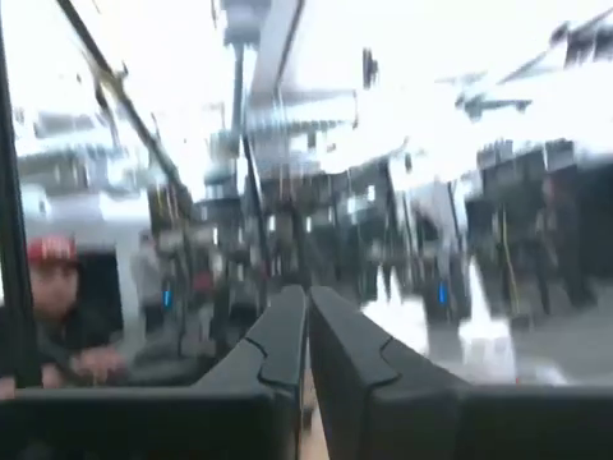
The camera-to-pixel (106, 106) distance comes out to 3.33m.
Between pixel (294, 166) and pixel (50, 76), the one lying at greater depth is pixel (294, 166).
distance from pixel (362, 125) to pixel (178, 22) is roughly 1.85m
